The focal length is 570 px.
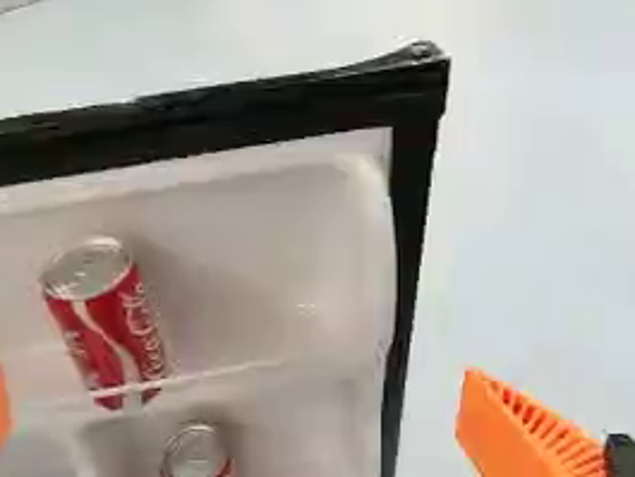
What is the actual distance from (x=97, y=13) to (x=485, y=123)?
231.0 cm

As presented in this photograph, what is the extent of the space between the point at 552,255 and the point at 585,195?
283 mm

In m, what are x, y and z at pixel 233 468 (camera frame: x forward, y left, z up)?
(0.467, 0.069, -0.192)

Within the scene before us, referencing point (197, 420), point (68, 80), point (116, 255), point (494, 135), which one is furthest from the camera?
point (68, 80)

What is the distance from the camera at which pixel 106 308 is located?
0.301m

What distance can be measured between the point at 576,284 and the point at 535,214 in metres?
0.258

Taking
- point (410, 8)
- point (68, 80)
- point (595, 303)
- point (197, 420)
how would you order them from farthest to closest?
point (410, 8) > point (68, 80) > point (595, 303) > point (197, 420)

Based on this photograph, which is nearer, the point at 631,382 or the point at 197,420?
the point at 197,420

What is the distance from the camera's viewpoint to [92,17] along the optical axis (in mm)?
3059

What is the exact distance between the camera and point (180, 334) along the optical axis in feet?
1.314

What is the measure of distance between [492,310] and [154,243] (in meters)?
1.080

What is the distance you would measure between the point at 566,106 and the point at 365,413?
186.0 centimetres

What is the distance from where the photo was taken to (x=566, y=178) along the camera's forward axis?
5.536 ft

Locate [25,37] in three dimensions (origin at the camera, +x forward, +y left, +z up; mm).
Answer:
(2880, 1544, 1069)

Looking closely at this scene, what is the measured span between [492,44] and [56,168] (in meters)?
2.413

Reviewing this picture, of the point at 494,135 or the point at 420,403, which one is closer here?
the point at 420,403

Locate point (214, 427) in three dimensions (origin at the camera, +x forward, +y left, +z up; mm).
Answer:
(460, 84, -156)

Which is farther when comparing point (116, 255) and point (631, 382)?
point (631, 382)

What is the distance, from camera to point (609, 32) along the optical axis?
246.8 cm

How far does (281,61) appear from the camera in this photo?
2.429 metres

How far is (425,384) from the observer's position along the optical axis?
45.08 inches

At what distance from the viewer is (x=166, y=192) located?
0.330m

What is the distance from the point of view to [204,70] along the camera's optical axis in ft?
7.864
